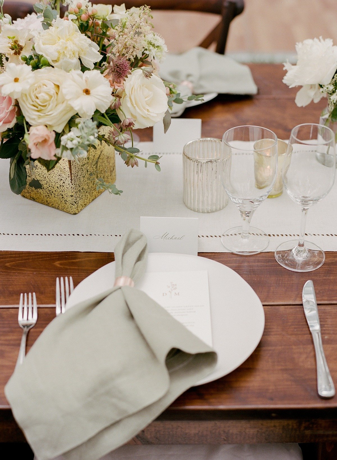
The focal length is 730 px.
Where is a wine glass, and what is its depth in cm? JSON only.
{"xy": [306, 188], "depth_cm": 105.6}
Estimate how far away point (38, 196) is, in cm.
123.1
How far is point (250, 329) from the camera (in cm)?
95.2
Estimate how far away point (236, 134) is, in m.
1.095
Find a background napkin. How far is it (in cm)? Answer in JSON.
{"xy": [207, 72], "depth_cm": 157.2}
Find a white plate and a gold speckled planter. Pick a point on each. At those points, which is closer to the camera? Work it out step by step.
White plate: at (223, 302), depth ≈ 99.8 cm
Gold speckled planter: at (72, 179), depth ≈ 116.5 cm
Depths: 99.8 < 116.5
Closer to the camera: white plate
